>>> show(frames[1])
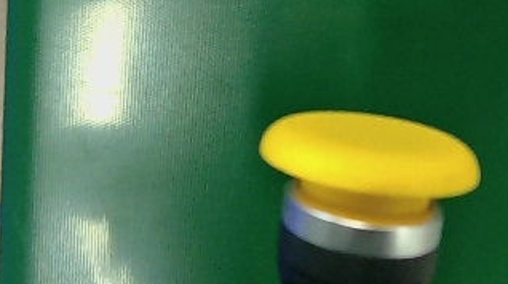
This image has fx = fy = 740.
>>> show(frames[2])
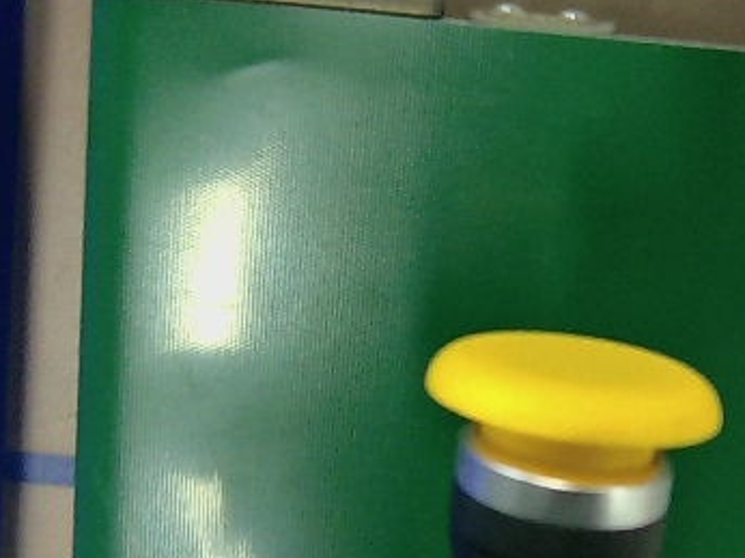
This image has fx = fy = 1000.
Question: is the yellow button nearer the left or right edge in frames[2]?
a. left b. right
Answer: b

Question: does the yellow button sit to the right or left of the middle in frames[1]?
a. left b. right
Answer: b

